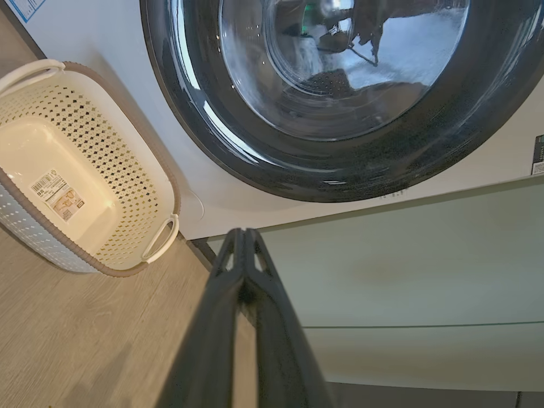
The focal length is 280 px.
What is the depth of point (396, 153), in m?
0.391
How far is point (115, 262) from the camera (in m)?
0.446
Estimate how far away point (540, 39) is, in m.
0.272
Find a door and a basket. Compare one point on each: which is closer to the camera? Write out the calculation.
Door: at (336, 175), depth ≈ 43.0 cm
Basket: at (121, 170), depth ≈ 52.8 cm
Depths: 43.0 < 52.8
Answer: door
